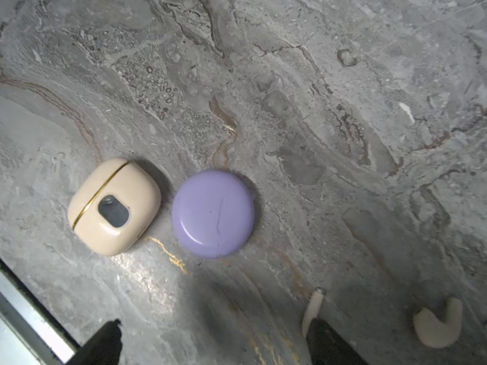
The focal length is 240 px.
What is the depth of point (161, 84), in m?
0.17
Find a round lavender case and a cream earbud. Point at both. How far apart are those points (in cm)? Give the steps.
Round lavender case: at (213, 213), depth ≈ 13.4 cm
Cream earbud: at (437, 326), depth ≈ 12.5 cm
Gap across the image ≈ 13.0 cm
Depth gap = 13.4 − 12.5 = 0.9 cm
Distance = √(gap across the image² + depth gap²) = √(13.0² + 0.9²) = 13.0 cm
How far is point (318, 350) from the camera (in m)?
0.09
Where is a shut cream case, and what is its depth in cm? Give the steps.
Position in the image: (114, 206)
Edge pixels: (84, 242), (143, 171)
Size in the image = √((143 − 84)² + (242 − 171)²) = 92 px
Physical size ≈ 5.2 cm
Distance = focal length × physical size / size in the image = 240 × 5.2 / 92 = 13.6 cm
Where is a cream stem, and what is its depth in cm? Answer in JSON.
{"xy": [312, 309], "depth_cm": 13.9}
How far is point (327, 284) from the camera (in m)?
0.14
